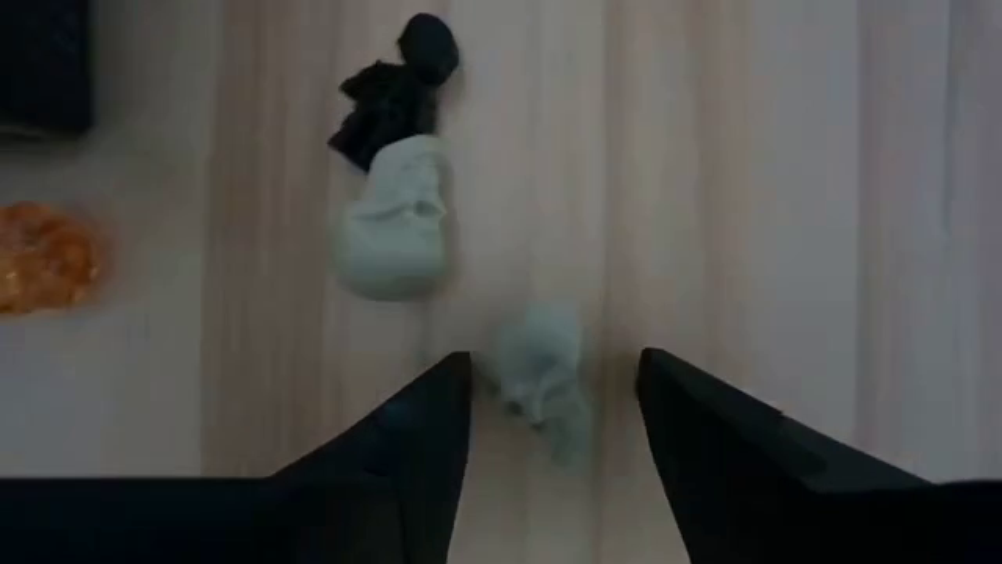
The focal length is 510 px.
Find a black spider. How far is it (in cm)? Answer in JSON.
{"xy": [400, 85], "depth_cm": 10.5}
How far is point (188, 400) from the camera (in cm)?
11.3
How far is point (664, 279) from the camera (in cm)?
11.3
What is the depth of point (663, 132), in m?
0.114
